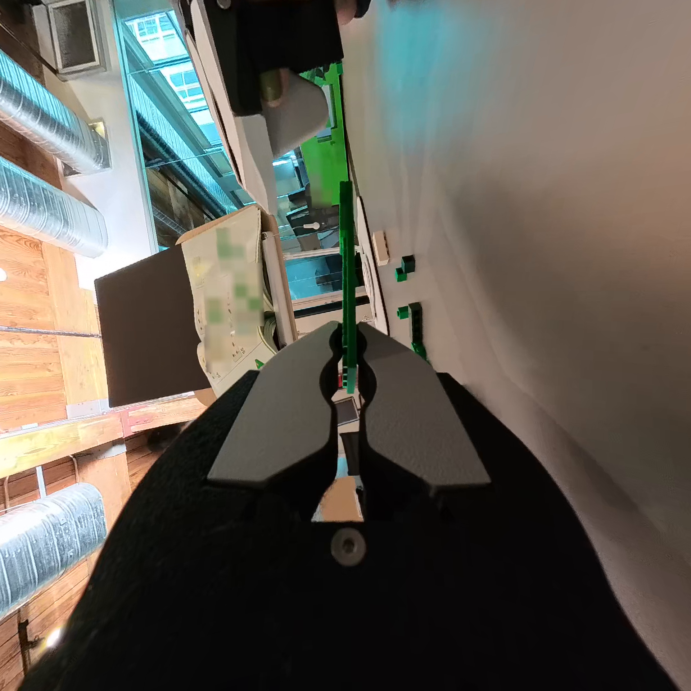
Q1. Depth to the tan brick seen at <380, 247>, please. No need to be exact.
A1. 31 centimeters.

Q2. How far away does the long green lego plate seen at <347, 261> sit from the point where this was shot? No need to be exact.
A2. 12 centimeters.

Q3. Which object, the spot at pixel <640, 485> or the spot at pixel <2, 151>, has more distance to the camera?
A3. The spot at pixel <2, 151>.

Q4. Does the spot at pixel <339, 312> appear closer to the camera than the spot at pixel <594, 434> in this picture? (Y/N)
A4. N.

Q5. How far away from the viewer does the spot at pixel <235, 41> sit? No need to be exact.
A5. 12 centimeters.

Q6. Tell me the distance from the viewpoint to the spot at pixel <84, 1>. No need to be exact.
A6. 281 centimeters.

Q7. Estimate how far from the lens the spot at pixel <62, 600> is. No need to be exact.
A7. 235 centimeters.

